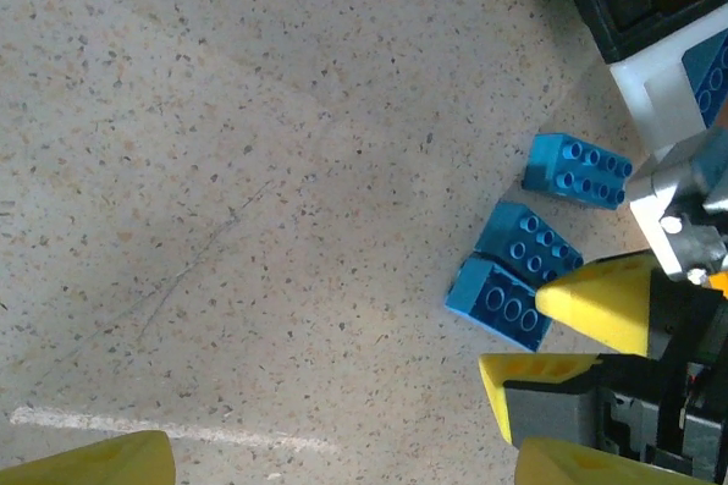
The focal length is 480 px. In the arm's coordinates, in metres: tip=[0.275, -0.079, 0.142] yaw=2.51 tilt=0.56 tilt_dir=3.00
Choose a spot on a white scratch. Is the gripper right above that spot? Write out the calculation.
White scratch: pixel (39, 417)
Going straight down, the gripper lands at: (199, 305)
Offset right in the picture ≈ -0.065 m
Offset up in the picture ≈ -0.038 m
Picture right, in the arm's axes = (cos(yaw), sin(yaw)) = (cos(2.51), sin(2.51)) = (-0.807, 0.590)
Picture up, in the arm's axes = (-sin(yaw), cos(yaw)) = (-0.590, -0.807)
Move = offset right × picture right + offset up × picture up = -0.065 × (-0.807, 0.590) + (-0.038) × (-0.590, -0.807) = (0.075, -0.008) m
New position = tip + move = (0.275, -0.079) + (0.075, -0.008) = (0.350, -0.087) m
Distance to move = √(0.075² + (-0.008)²) = 0.075 m
Lined up (within 0.02 m)? 0.075 ≥ 0.02, so no
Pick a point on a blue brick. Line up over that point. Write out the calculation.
Blue brick: pixel (566, 166)
Going straight down, the gripper lands at: (199, 305)
Offset right in the picture ≈ 0.198 m
Offset up in the picture ≈ 0.059 m
Picture right, in the arm's axes = (cos(yaw), sin(yaw)) = (cos(2.51), sin(2.51)) = (-0.807, 0.590)
Picture up, in the arm's axes = (-sin(yaw), cos(yaw)) = (-0.590, -0.807)
Move = offset right × picture right + offset up × picture up = 0.198 × (-0.807, 0.590) + 0.059 × (-0.590, -0.807) = (-0.195, 0.069) m
New position = tip + move = (0.275, -0.079) + (-0.195, 0.069) = (0.080, -0.010) m
Distance to move = √((-0.195)² + 0.069²) = 0.207 m
Lined up before the move (within 0.02 m)? 0.207 ≥ 0.02, so no
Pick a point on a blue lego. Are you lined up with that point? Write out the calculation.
Blue lego: pixel (517, 240)
Going straight down, the gripper lands at: (199, 305)
Offset right in the picture ≈ 0.166 m
Offset up in the picture ≈ 0.021 m
Picture right, in the arm's axes = (cos(yaw), sin(yaw)) = (cos(2.51), sin(2.51)) = (-0.807, 0.590)
Picture up, in the arm's axes = (-sin(yaw), cos(yaw)) = (-0.590, -0.807)
Move = offset right × picture right + offset up × picture up = 0.166 × (-0.807, 0.590) + 0.021 × (-0.590, -0.807) = (-0.146, 0.081) m
New position = tip + move = (0.275, -0.079) + (-0.146, 0.081) = (0.129, 0.002) m
Distance to move = √((-0.146)² + 0.081²) = 0.167 m
Lined up (within 0.02 m)? 0.167 ≥ 0.02, so no
